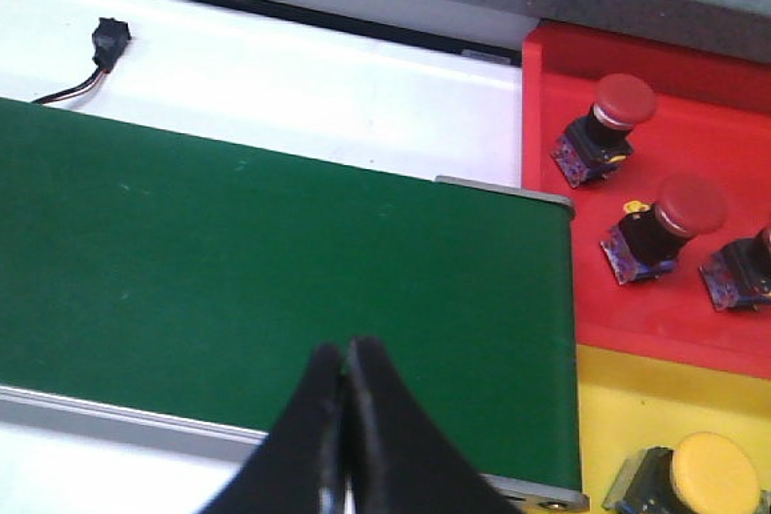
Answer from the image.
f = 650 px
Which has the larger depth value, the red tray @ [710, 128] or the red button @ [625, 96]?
The red tray, I'd say.
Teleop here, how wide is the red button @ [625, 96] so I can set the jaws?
1.4 inches
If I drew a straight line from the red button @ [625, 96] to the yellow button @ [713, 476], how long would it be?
Straight line: 8.4 inches.
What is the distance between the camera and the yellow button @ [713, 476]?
Somewhere near 11.1 inches.
